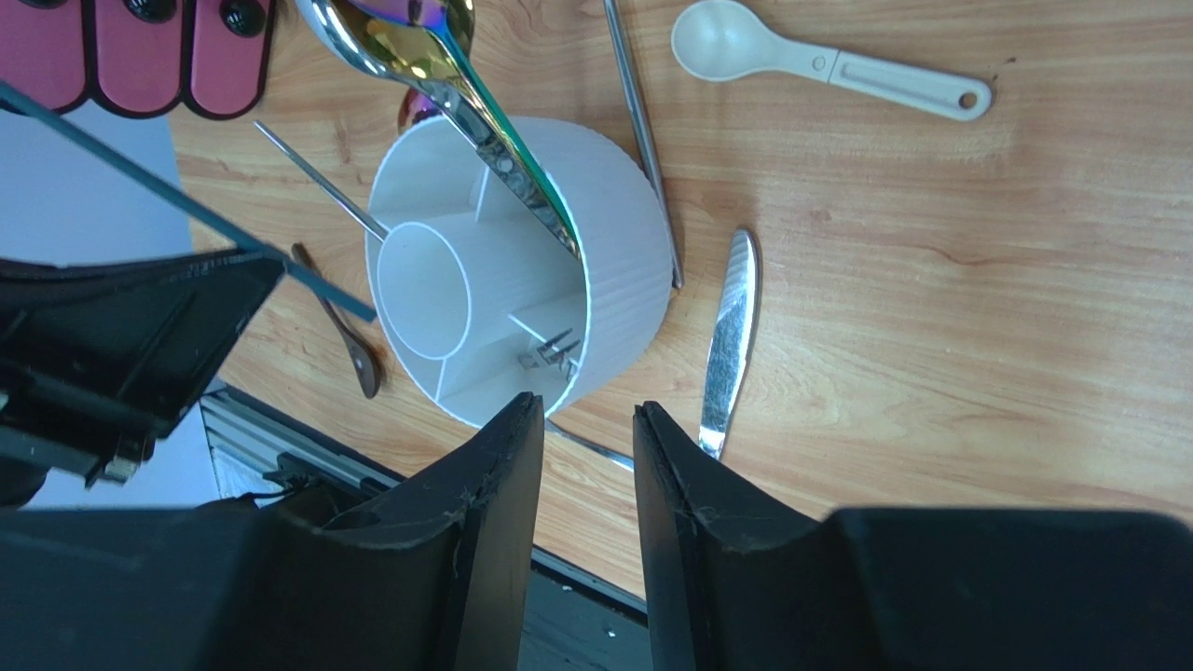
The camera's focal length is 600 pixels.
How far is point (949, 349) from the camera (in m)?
0.255
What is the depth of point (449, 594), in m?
0.058
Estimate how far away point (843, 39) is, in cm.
24.8
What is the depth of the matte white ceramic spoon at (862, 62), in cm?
24.7
